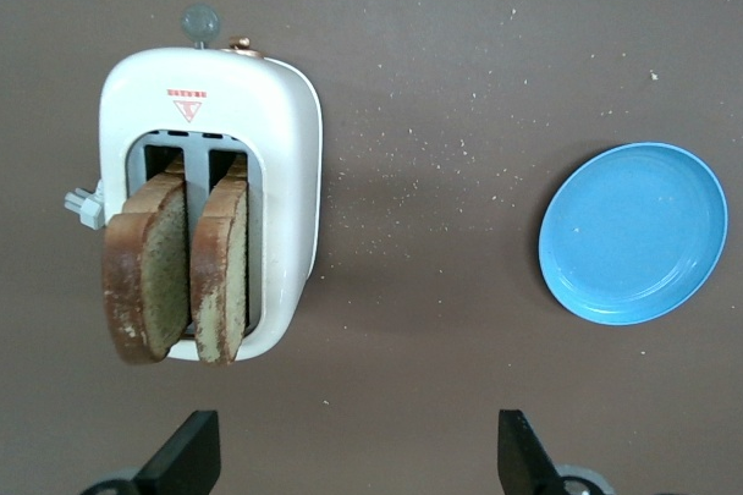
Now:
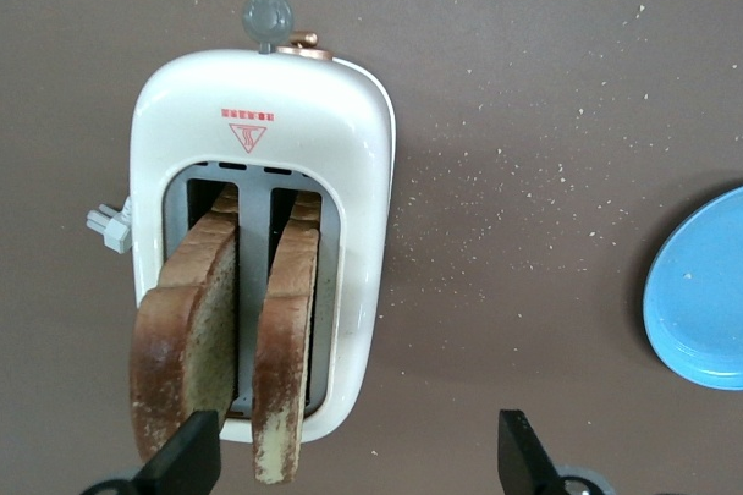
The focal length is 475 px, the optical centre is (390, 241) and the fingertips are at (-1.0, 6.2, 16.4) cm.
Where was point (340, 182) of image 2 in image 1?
[260, 143]
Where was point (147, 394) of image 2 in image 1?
[114, 284]
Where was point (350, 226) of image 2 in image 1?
[269, 176]
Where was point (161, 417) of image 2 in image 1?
[126, 302]
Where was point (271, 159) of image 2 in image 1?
[207, 126]
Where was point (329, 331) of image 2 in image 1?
[260, 262]
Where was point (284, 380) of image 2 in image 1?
[212, 270]
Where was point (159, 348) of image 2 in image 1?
[123, 252]
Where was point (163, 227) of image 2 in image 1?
[126, 183]
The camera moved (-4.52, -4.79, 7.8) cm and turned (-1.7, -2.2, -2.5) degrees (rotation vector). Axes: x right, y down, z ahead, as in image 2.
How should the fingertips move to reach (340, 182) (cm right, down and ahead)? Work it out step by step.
Match in image 1: (260, 143)
Lens distortion: small
With the camera's turn undone = (260, 143) rotated by (1.7, 2.2, 2.5) degrees = (283, 124)
Disparity in y = 124 − 182 = -58 px
Pixels from centre = 124 − 241 = -117 px
Depth = (focal length × move down − pixels from centre × move ahead) / disparity = (475 × (-4.79) − (-117) × 7.8) / (-58) = (-2275.25 − (-912.6)) / (-58) = -1362.65 / (-58) = 23.5 cm
Right of the camera = (x − centre x) × depth / focal length = (340 − 390) × 23.5 / 475 = -2.5 cm
Down from the camera = (y − centre y) × depth / focal length = (182 − 241) × 23.5 / 475 = -2.9 cm
Offset = (right, down, depth) − fingertips = (-2.5, -2.9, 23.5) − (-1.0, 6.2, 16.4) = (-1.5, -9.1, 7.1) cm
Between the fingers? no
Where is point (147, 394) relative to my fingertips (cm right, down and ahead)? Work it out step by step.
Match in image 1: (114, 284)
Lens distortion: small
With the camera's turn undone = (114, 284) rotated by (1.7, 2.2, 2.5) degrees = (137, 258)
Disparity in y = 258 − 394 = -136 px
Pixels from centre = 258 − 241 = 17 px
Depth = (focal length × move down − pixels from centre × move ahead) / disparity = (475 × (-4.79) − 17 × 7.8) / (-136) = (-2275.25 − 132.6) / (-136) = -2407.85 / (-136) = 17.7 cm
Right of the camera ≈ -9.2 cm
Down from the camera ≈ 5.8 cm
Offset = (right, down, depth) − fingertips = (-9.2, 5.8, 17.7) − (-1.0, 6.2, 16.4) = (-8.2, -0.4, 1.3) cm
Between the fingers? no
